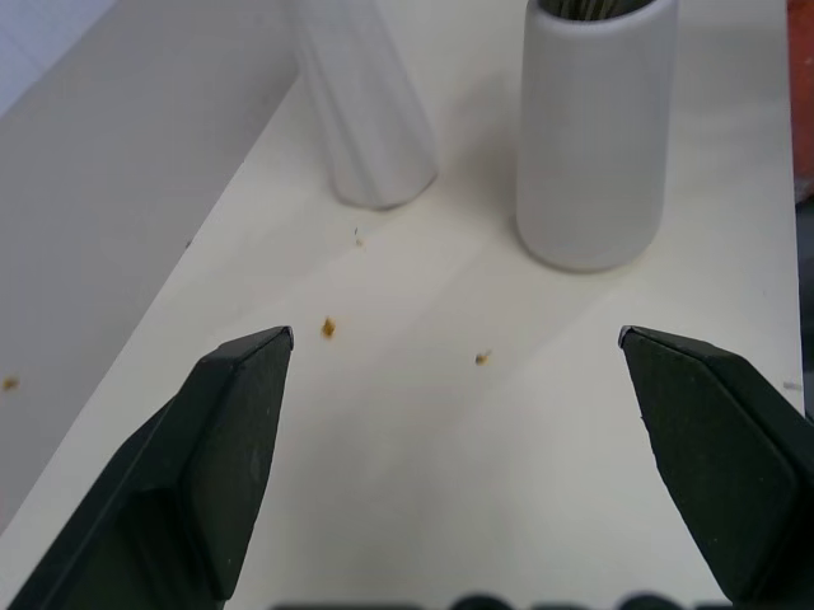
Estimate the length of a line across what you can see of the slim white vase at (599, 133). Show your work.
Real size: about 6.4 cm
Endpoints: (521, 130), (667, 137)
Size in pixels = sqrt((667 - 521)^2 + (137 - 130)^2) = 146 px
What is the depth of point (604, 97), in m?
0.199
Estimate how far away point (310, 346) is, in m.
0.301
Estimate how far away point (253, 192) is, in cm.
38.6
